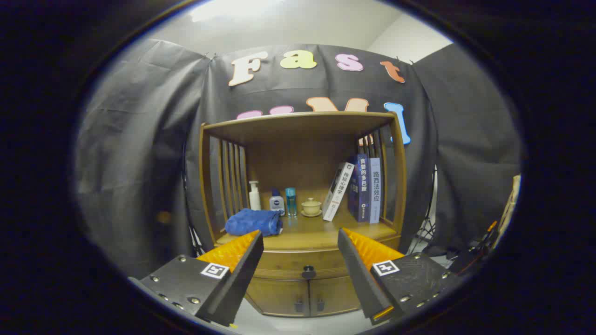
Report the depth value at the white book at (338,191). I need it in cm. 52.5 centimeters
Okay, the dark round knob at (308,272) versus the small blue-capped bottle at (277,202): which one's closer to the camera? The dark round knob
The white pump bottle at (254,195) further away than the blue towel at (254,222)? Yes
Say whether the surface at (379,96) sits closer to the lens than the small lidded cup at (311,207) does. No
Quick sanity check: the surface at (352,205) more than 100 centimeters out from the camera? No
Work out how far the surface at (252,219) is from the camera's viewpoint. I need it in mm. 432 millimeters
